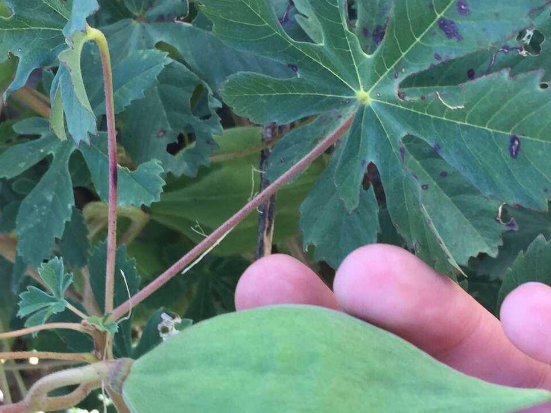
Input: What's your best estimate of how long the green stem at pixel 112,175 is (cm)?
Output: 5.8 centimeters
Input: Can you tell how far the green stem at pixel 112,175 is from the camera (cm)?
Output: 25.9 centimeters
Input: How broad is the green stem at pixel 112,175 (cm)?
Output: 0.2 centimeters
